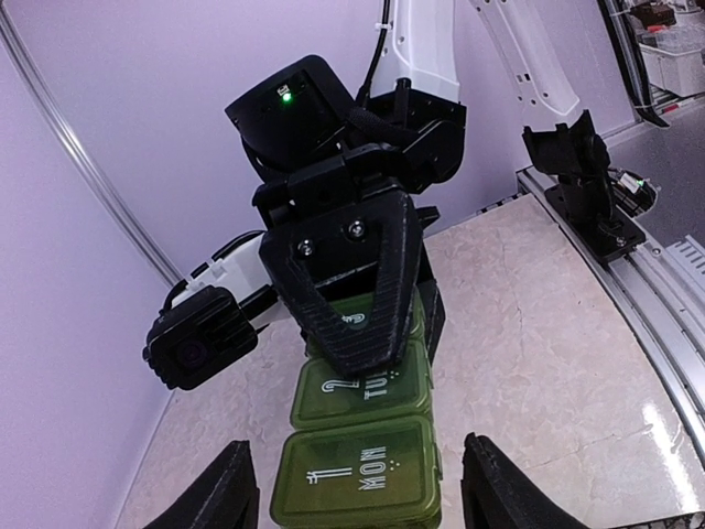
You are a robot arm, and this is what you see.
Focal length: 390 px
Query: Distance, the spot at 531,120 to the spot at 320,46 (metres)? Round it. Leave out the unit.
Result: 0.36
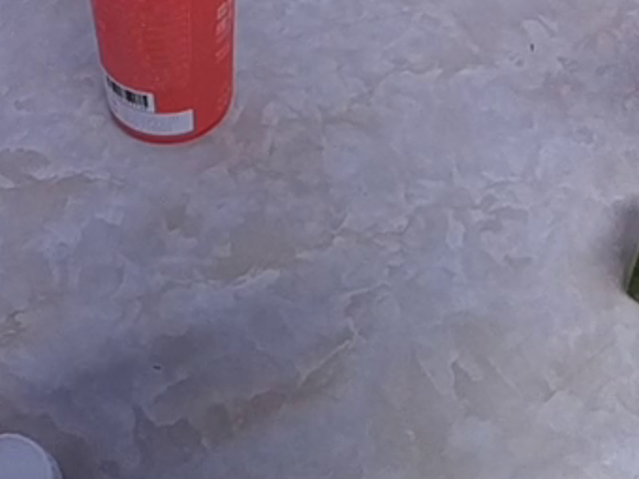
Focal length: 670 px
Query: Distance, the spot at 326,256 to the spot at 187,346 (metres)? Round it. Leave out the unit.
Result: 0.06
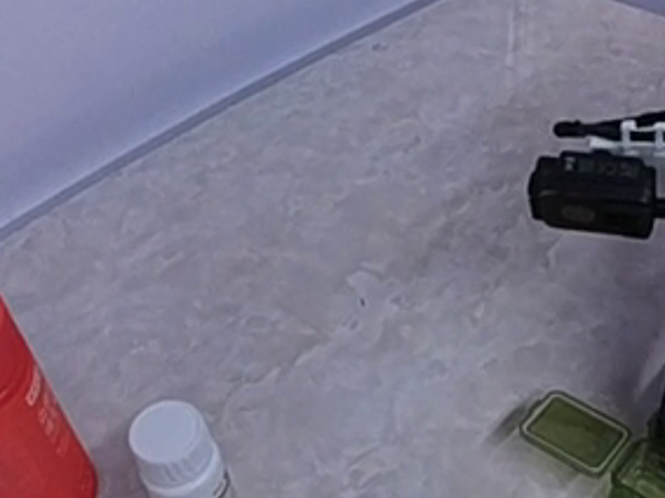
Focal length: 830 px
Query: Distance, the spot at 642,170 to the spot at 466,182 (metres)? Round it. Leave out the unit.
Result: 0.18
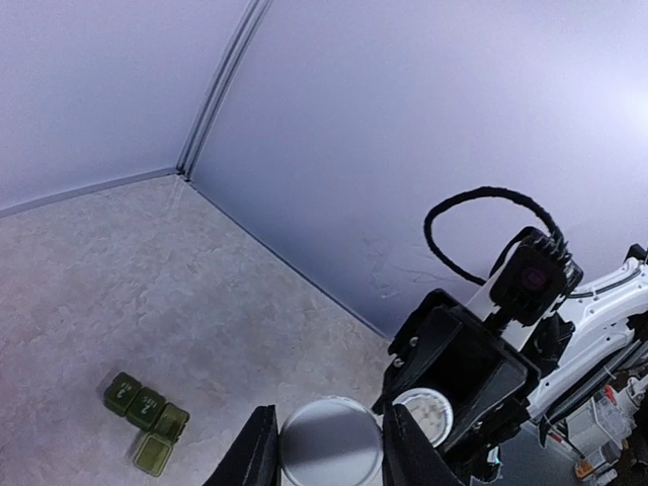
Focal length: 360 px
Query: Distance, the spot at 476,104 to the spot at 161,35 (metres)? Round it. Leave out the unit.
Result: 0.55
